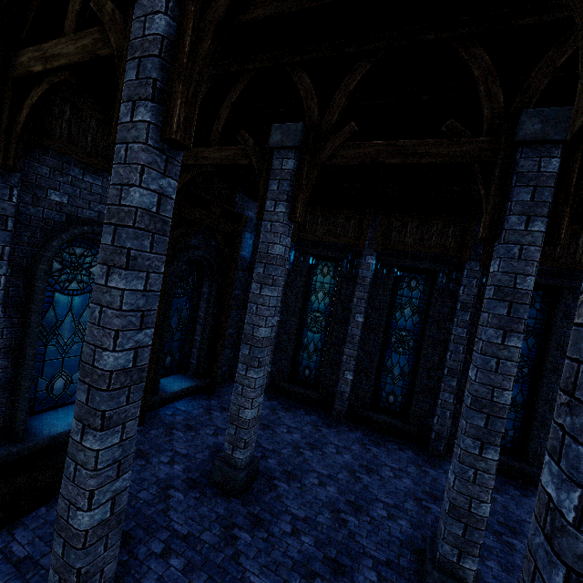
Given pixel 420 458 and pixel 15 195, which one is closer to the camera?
pixel 15 195

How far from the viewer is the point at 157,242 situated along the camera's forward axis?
3.08 m

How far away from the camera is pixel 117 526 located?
10.6 ft

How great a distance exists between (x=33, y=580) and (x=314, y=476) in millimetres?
4899

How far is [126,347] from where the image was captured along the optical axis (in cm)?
296

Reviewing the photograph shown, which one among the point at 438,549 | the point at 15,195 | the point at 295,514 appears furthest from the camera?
the point at 295,514

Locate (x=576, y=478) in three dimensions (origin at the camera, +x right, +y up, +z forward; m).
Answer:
(1.48, -0.98, 1.52)

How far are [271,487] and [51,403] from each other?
504 centimetres

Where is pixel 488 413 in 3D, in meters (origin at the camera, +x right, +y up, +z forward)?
(2.81, -1.73, 4.16)

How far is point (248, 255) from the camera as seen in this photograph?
11312mm

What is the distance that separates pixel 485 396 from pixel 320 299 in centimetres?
688

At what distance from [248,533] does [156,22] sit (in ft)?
23.1

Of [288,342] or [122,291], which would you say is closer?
[122,291]

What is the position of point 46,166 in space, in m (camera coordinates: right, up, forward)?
(-4.31, 2.21, 5.14)

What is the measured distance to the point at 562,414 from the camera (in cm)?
174

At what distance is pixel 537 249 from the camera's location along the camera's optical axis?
4023 millimetres

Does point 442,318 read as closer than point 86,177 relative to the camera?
No

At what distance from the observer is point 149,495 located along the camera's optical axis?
17.7 feet

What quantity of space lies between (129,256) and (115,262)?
167 mm

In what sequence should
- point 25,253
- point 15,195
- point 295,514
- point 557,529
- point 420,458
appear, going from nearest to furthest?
point 557,529 → point 15,195 → point 25,253 → point 295,514 → point 420,458

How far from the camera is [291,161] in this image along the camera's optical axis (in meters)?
5.53

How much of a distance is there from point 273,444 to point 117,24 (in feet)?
27.8

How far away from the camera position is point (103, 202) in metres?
6.11
